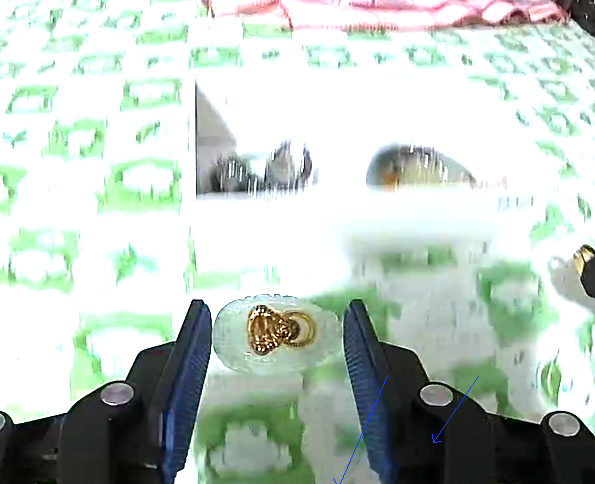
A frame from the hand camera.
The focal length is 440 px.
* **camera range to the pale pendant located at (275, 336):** 5 in.
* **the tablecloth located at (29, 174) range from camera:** 9 in.
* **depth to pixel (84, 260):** 7 in.
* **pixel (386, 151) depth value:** 10 in.
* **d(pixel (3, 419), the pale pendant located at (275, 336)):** 3 in.
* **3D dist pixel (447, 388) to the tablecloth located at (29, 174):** 9 in.
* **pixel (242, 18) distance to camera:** 14 in.
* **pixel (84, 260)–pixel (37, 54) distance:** 10 in.
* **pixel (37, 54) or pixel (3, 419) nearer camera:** Pixel (3, 419).
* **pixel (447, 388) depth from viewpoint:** 3 in.
